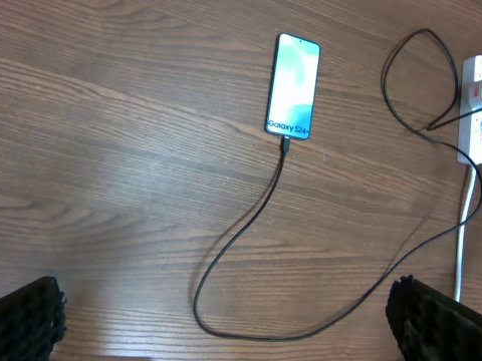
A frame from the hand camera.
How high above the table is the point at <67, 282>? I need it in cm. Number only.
0.0
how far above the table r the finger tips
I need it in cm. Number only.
35.8
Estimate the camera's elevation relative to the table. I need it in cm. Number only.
44.9
